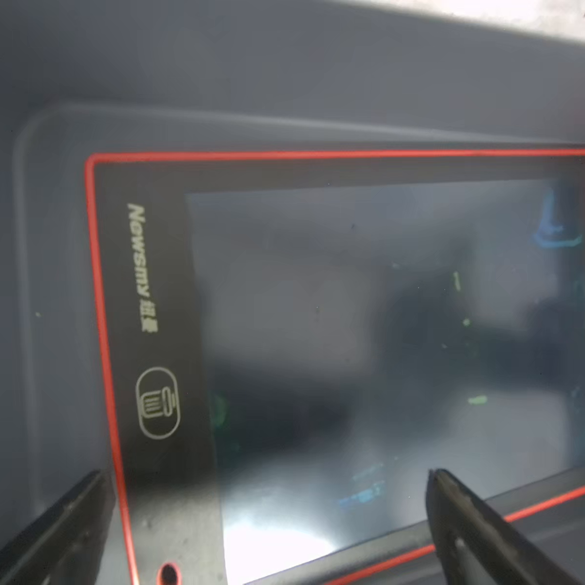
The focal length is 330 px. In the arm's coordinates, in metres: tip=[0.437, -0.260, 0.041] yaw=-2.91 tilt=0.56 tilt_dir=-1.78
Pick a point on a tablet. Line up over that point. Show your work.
Tablet: pixel (363, 318)
Going straight down, the gripper lands at: (249, 439)
Gap right in the picture ≈ 0.049 m
Gap up in the picture ≈ 0.044 m
Picture right, in the arm's axes = (cos(yaw), sin(yaw)) = (cos(-2.91), sin(-2.91)) = (-0.973, -0.230)
Picture up, in the arm's axes = (-sin(yaw), cos(yaw)) = (0.230, -0.973)
Move = gap right × picture right + gap up × picture up = 0.049 × (-0.973, -0.230) + 0.044 × (0.230, -0.973) = (-0.038, -0.054) m
New position = tip + move = (0.437, -0.260) + (-0.038, -0.054) = (0.399, -0.314) m
Distance to move = √((-0.038)² + (-0.054)²) = 0.066 m
Lined up already (within 0.02 m)? 0.066 ≥ 0.02, so no
